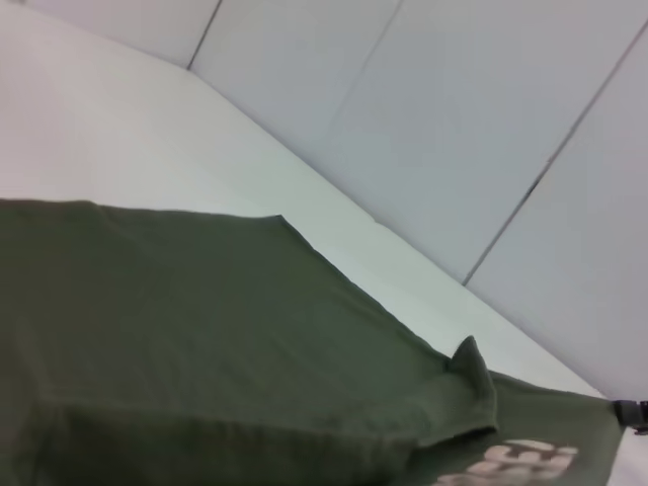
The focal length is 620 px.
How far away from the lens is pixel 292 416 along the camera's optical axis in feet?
1.307

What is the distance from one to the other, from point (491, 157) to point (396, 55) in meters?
0.258

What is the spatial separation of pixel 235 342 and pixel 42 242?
0.149m

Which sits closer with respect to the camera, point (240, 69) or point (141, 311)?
point (141, 311)

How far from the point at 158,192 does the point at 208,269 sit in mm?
138

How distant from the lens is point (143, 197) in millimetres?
587

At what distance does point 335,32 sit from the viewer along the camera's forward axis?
115.4 centimetres

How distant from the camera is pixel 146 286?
1.471 feet

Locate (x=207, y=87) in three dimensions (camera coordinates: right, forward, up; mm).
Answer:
(-229, 1293, 333)

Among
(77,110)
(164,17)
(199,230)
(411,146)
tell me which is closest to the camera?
(199,230)

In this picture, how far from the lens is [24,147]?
54.5cm

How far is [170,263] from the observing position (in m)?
0.499

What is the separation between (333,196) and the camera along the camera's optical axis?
105.6 cm

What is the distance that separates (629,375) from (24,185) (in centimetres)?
80.2

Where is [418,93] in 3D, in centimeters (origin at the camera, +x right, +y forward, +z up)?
(17.3, 105.6, 26.2)

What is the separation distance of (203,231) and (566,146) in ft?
1.942

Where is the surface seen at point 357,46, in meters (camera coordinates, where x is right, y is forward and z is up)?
(0.074, 1.127, 0.366)

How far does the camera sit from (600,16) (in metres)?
0.896

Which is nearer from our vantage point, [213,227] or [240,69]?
[213,227]

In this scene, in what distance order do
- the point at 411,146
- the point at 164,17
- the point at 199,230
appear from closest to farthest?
1. the point at 199,230
2. the point at 411,146
3. the point at 164,17

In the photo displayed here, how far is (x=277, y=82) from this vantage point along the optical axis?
122.6 cm

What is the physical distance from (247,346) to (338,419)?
0.085 m

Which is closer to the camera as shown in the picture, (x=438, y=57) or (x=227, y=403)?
(x=227, y=403)
